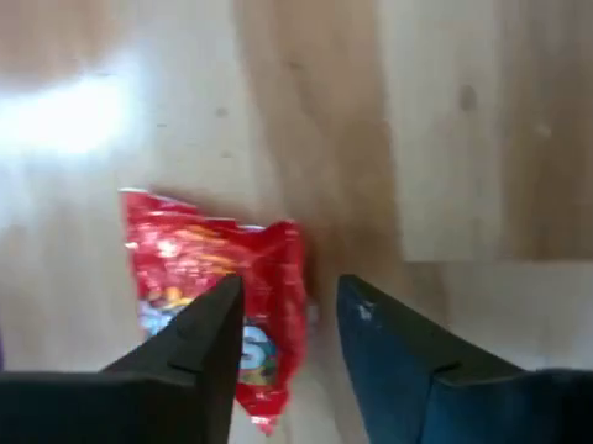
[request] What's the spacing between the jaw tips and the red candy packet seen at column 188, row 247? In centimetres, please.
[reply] About 4.2cm.
